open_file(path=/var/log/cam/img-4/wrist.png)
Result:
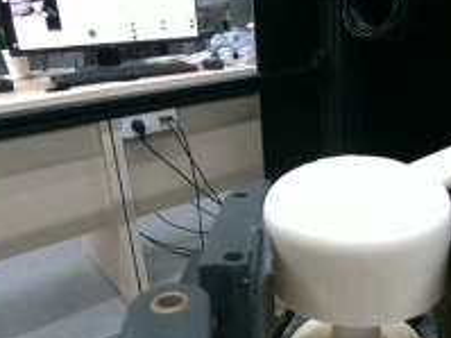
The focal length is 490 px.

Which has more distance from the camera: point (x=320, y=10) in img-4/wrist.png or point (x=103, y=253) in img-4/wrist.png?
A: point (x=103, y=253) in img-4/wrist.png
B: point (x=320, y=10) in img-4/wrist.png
A: point (x=103, y=253) in img-4/wrist.png
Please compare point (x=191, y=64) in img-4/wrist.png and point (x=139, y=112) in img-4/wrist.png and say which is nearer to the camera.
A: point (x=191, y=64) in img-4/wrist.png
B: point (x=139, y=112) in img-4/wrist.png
B: point (x=139, y=112) in img-4/wrist.png
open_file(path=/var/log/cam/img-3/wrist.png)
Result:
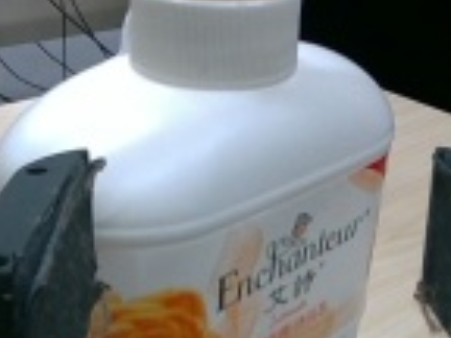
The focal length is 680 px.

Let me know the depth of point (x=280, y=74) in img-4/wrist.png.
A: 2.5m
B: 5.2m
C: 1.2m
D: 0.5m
C: 1.2m
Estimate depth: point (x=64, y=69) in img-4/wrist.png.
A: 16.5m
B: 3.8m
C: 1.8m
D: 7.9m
C: 1.8m
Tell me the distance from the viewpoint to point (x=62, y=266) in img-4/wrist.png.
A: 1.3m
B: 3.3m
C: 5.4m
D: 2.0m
D: 2.0m
